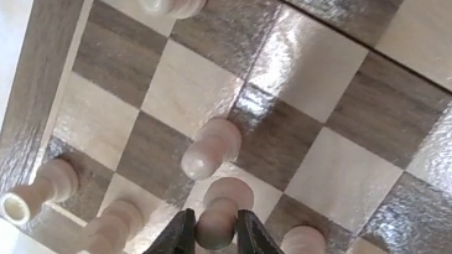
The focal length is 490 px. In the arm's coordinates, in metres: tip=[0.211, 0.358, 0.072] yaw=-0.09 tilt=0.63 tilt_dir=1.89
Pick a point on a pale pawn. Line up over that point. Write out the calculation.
Pale pawn: pixel (53, 183)
Spot straight below the gripper: (216, 222)
Gap right in the picture ≈ -0.075 m
Gap up in the picture ≈ -0.005 m, after correcting for the viewing angle (in raw pixels, the point is above the landing spot)
Picture right, in the arm's axes = (cos(yaw), sin(yaw)) = (cos(-0.09), sin(-0.09)) = (0.996, -0.090)
Picture up, in the arm's axes = (-sin(yaw), cos(yaw)) = (0.090, 0.996)
Move = gap right * picture right + gap up * picture up = -0.075 * (0.996, -0.090) + (-0.005) * (0.090, 0.996) = (-0.075, 0.002) m
Goal = tip + move = (0.211, 0.358) + (-0.075, 0.002) = (0.136, 0.360) m
Length of the move = sqrt((-0.075)^2 + 0.002^2) = 0.075 m
Already lined up (within 0.02 m)? 0.075 >= 0.02, so no
